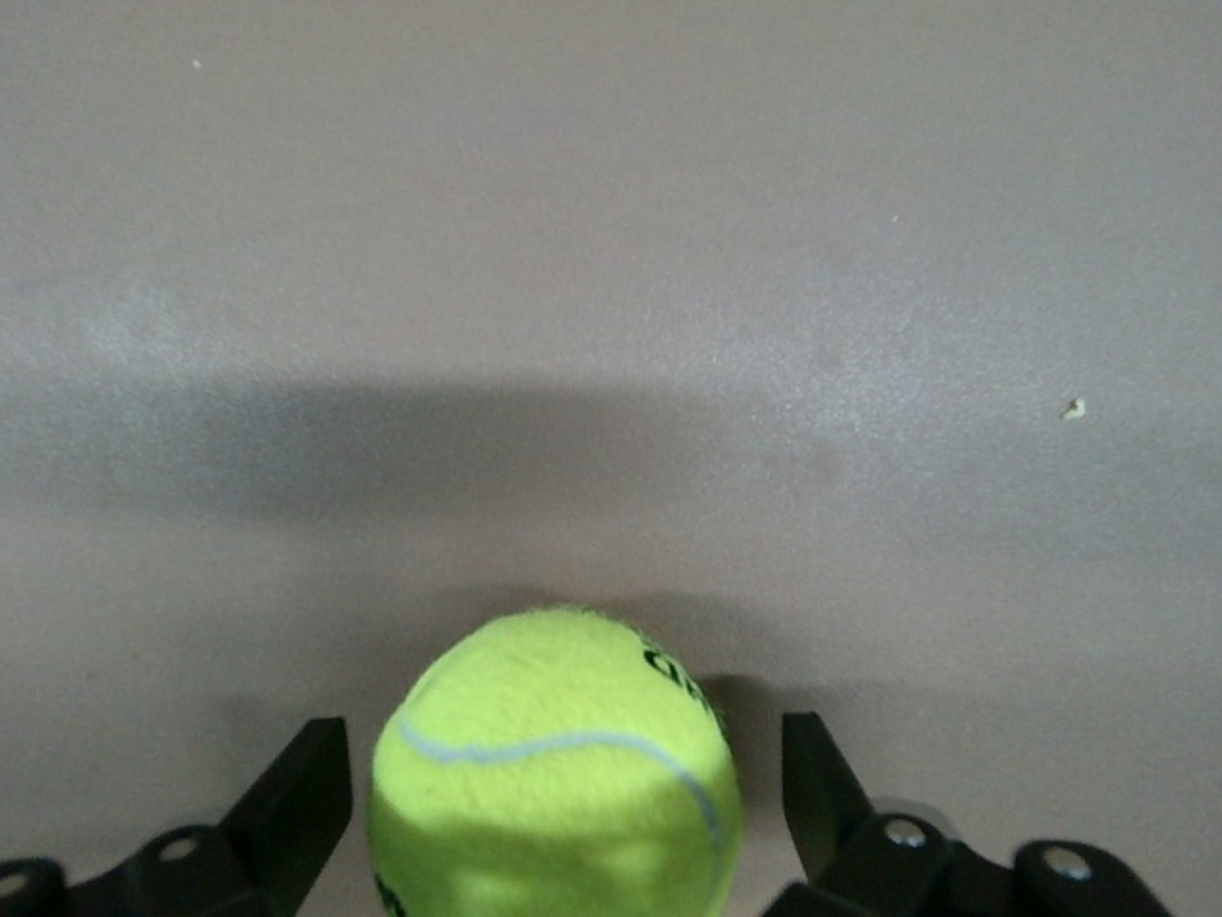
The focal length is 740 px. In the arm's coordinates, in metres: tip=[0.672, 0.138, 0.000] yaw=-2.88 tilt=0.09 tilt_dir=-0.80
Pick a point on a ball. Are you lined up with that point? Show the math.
Ball: at (556, 765)
Spot straight below the gripper: (567, 730)
Gap right in the picture: about 0.004 m
Gap up in the picture: about 0.014 m (as if seen from straight overhead; perspective puts the point's pixel below the landing spot)
Picture right, in the arm's axes = (cos(yaw), sin(yaw)) = (cos(-2.88), sin(-2.88)) = (-0.966, -0.259)
Picture up, in the arm's axes = (-sin(yaw), cos(yaw)) = (0.259, -0.966)
Move = gap right * picture right + gap up * picture up = 0.004 * (-0.966, -0.259) + 0.014 * (0.259, -0.966) = (0.000, -0.015) m
Goal = tip + move = (0.672, 0.138) + (0.000, -0.015) = (0.672, 0.123) m
Distance to move = sqrt(0.000^2 + (-0.015)^2) = 0.015 m
Lined up (within 0.02 m)? 0.015 < 0.02, so yes
